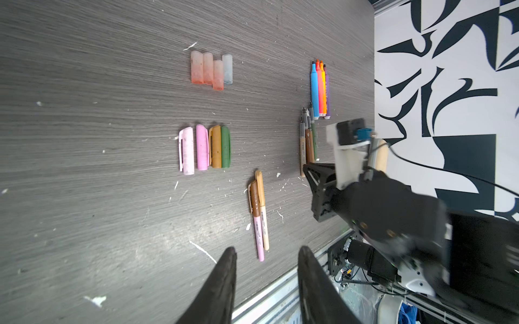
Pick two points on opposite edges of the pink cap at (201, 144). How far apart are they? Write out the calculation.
Actual span: about 5.8 cm
Opposite edges: (201, 125), (203, 170)
Span in pixels = sqrt((203 - 201)^2 + (170 - 125)^2) = 45 px
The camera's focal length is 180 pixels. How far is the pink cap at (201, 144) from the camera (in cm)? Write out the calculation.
Depth = focal length * actual span / span in pixels = 180 * 5.8 / 45 = 23.2 cm
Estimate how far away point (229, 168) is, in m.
0.286
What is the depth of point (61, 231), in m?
0.172
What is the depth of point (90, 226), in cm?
18.4
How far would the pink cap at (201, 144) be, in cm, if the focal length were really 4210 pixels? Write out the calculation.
Depth = focal length * actual span / span in pixels = 4210 * 5.8 / 45 = 542.6 cm
